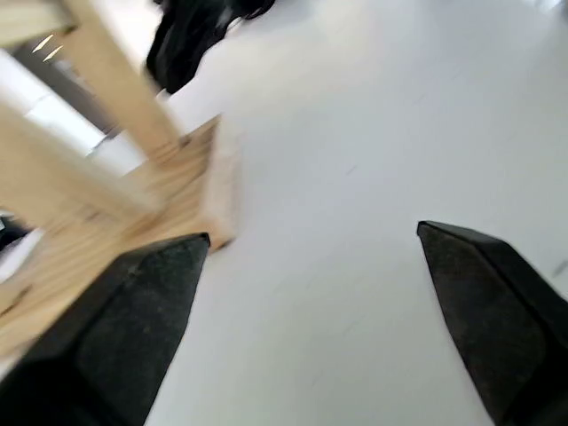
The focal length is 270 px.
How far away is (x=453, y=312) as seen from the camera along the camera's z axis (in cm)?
7.6

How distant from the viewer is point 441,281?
0.083 m

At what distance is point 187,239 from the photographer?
0.089 meters

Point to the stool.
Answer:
(106,178)

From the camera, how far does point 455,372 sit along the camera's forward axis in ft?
0.255

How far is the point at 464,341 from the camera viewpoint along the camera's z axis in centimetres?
7.1

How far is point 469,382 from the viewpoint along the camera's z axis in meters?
0.075

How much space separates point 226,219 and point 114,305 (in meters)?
0.113

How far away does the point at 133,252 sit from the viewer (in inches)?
2.67

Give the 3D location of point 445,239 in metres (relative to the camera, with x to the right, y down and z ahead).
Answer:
(0.044, 0.004, 0.080)

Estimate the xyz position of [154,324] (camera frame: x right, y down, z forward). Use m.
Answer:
(-0.035, 0.024, 0.067)

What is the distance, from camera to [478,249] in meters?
0.066
